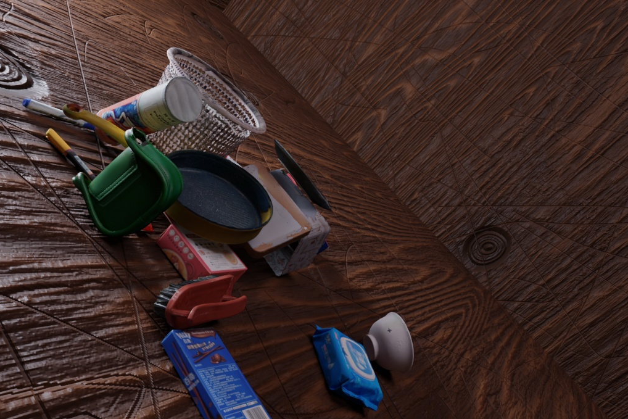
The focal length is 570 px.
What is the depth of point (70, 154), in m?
0.860
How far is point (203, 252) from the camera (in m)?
0.873
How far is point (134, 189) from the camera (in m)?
0.753
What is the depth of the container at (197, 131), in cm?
120.8
